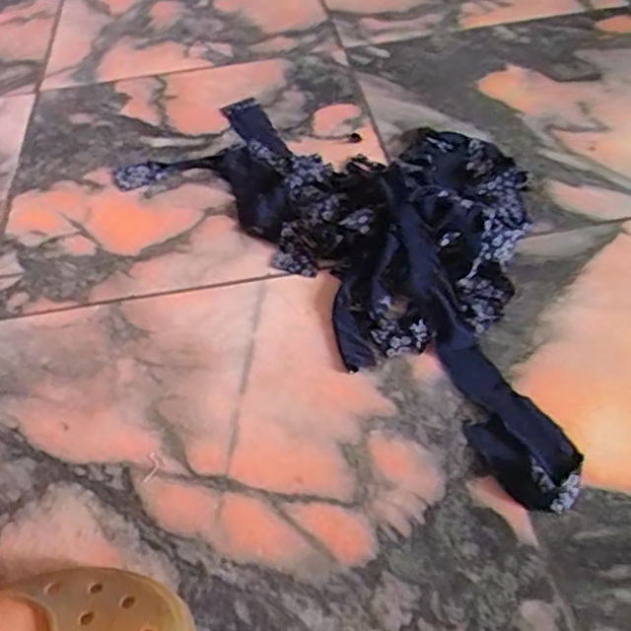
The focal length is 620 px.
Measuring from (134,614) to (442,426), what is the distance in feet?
0.766

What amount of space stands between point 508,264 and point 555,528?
0.230m

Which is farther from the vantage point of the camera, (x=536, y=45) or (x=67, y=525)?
(x=536, y=45)

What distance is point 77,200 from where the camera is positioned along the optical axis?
2.117 feet

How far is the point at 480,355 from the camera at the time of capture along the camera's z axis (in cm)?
48.2

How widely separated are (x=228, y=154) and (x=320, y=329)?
0.861 feet

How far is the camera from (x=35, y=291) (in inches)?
22.32

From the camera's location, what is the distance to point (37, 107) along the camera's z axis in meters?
0.771

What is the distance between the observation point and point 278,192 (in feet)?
1.989

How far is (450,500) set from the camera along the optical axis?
41.0 cm

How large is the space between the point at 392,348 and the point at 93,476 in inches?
9.50

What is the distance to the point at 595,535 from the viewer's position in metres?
0.389

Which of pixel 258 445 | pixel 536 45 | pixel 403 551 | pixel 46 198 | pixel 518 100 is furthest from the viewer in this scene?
pixel 536 45

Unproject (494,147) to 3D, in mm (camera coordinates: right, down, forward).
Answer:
(186, -175, 648)

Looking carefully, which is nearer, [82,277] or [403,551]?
[403,551]

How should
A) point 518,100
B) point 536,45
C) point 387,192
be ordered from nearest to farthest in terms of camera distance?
point 387,192
point 518,100
point 536,45

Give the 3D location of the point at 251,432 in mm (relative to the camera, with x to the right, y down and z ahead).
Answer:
(-46, 85, 455)

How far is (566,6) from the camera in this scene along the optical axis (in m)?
0.883

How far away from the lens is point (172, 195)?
64.2 centimetres

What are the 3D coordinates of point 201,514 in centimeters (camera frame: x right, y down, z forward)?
(-7.6, 13.3, 41.6)

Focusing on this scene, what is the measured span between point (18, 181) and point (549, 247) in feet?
1.794

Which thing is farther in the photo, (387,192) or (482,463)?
(387,192)

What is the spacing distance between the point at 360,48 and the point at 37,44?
1.508 ft
